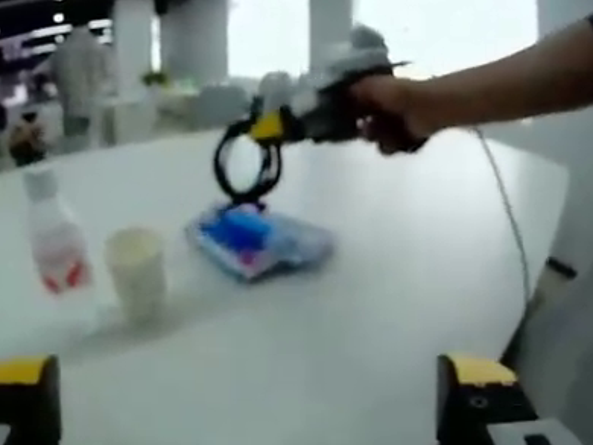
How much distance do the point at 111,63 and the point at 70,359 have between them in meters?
2.792

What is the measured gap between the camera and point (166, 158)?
831 millimetres

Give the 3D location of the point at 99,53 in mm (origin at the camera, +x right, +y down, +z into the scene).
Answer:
(-1540, -1407, 2012)

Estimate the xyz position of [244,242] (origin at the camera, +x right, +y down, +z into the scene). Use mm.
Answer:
(-70, 26, 429)

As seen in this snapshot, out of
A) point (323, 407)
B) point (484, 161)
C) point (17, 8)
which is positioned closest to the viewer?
point (323, 407)

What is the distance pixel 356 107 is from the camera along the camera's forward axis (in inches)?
12.11

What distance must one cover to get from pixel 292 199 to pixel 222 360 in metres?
0.394

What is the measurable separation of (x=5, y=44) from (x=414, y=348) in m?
3.467

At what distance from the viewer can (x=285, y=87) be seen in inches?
100.32

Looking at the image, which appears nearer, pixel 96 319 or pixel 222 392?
pixel 222 392

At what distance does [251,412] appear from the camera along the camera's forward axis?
0.228 metres

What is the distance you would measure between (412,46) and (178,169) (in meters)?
2.467

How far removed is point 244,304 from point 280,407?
138mm

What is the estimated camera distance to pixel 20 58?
72.02 inches

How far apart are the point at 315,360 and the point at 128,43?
19.114ft

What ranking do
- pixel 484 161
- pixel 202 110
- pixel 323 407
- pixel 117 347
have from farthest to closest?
pixel 202 110, pixel 484 161, pixel 117 347, pixel 323 407

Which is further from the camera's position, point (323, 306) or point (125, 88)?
point (125, 88)

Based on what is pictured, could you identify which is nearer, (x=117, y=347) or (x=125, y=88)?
(x=117, y=347)

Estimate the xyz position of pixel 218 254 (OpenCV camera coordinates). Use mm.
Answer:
(-102, 42, 413)

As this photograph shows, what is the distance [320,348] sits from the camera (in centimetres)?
29.9

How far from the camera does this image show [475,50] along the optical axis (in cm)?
194.1

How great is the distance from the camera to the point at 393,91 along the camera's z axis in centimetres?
28.9

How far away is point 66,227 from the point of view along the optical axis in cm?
23.1
